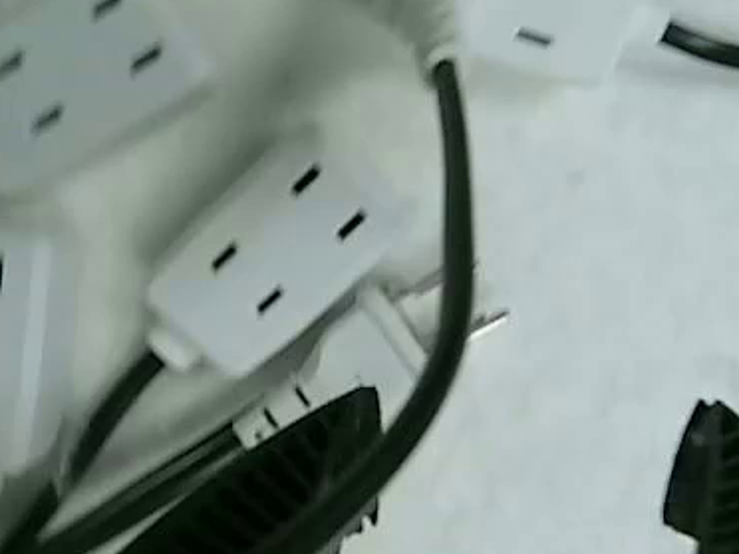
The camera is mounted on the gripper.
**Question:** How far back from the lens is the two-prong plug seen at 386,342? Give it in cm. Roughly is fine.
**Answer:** Looking through the camera, the two-prong plug seen at 386,342 is about 20 centimetres away.

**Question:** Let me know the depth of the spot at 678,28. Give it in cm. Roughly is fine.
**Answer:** From the viewpoint of this photo, the spot at 678,28 is 20 centimetres away.

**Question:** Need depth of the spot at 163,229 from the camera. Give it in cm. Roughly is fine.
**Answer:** Judging by eye, the spot at 163,229 is 19 centimetres from the camera.

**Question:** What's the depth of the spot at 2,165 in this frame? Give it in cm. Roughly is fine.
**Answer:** The depth of the spot at 2,165 is 18 centimetres.

